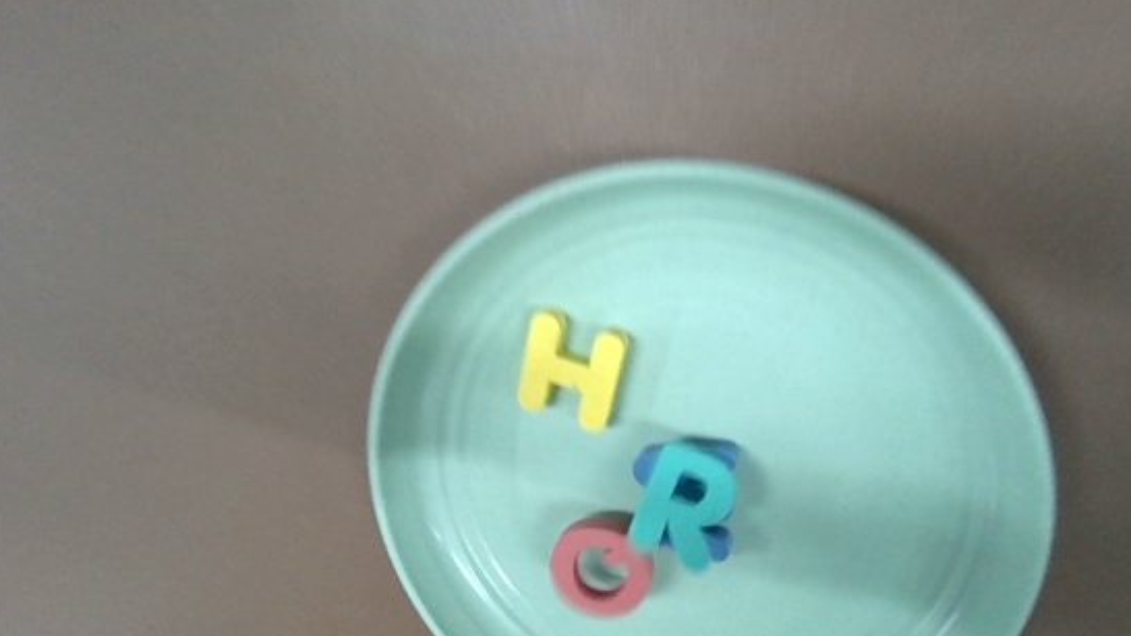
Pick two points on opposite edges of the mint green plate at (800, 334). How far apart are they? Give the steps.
True span ≈ 19.7 cm
Opposite edges: (374, 500), (1044, 435)
Apparent span = √((1044 - 374)² + (500 - 435)²) = 673 px
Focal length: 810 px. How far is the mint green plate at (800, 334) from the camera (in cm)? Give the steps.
Distance = focal length · true span / apparent span = 810 · 19.7 / 673 = 23.7 cm
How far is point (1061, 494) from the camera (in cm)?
23.2
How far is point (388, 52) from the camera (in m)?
0.233
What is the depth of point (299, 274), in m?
0.267
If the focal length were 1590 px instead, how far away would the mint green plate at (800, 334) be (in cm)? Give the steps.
Distance = focal length · true span / apparent span = 1590 · 19.7 / 673 = 46.5 cm
